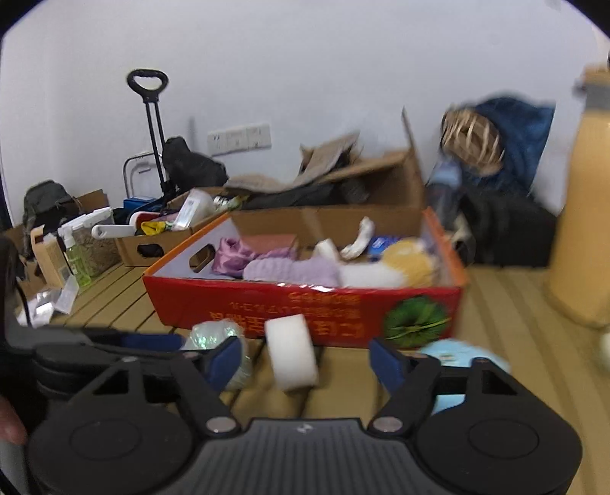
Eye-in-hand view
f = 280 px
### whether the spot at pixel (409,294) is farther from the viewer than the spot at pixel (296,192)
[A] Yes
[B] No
[B]

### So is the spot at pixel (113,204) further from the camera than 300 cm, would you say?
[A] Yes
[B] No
[B]

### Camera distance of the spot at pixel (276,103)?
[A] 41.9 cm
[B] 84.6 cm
[B]

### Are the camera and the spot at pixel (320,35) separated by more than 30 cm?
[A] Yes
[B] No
[A]

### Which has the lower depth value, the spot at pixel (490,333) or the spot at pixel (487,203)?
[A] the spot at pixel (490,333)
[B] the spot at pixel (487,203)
[A]

